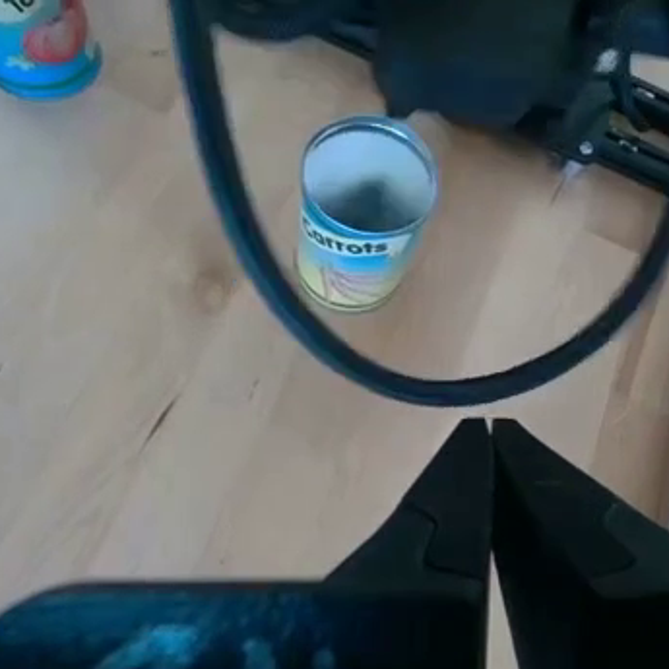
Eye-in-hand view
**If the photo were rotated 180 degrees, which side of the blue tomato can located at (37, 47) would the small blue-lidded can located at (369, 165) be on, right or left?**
Left.

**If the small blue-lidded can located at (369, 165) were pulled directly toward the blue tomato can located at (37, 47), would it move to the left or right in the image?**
Left.

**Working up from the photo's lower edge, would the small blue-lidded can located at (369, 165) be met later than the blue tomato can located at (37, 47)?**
No.

